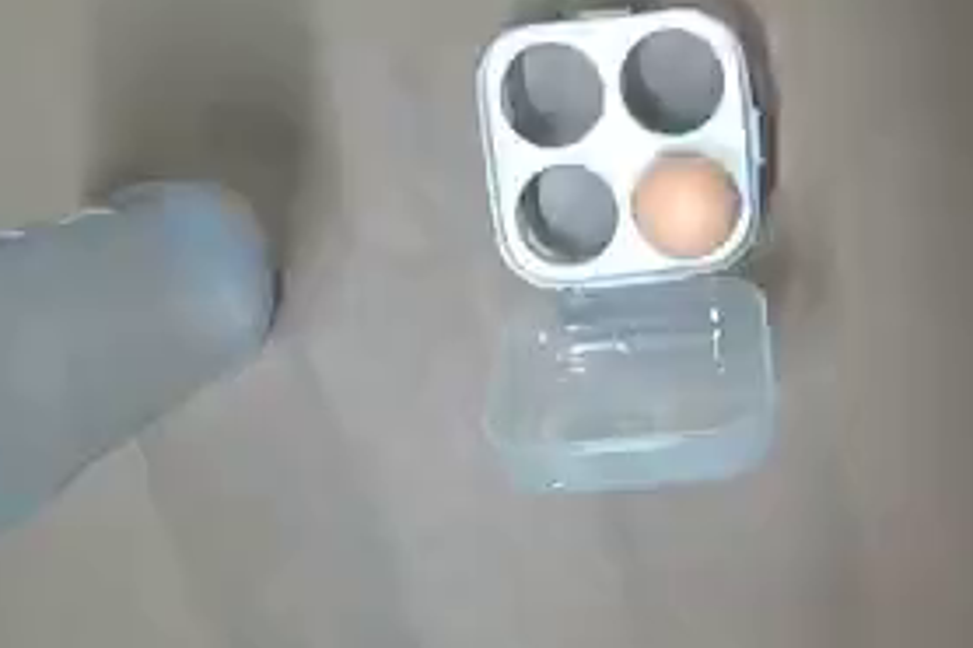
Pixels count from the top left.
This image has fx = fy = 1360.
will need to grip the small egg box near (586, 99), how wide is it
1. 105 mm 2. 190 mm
1
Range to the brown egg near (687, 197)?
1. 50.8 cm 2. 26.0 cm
1
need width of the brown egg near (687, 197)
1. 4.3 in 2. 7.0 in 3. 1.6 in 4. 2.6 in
3
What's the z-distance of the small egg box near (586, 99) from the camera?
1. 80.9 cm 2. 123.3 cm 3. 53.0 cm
3
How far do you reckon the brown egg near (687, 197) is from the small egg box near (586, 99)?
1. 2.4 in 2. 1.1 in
1
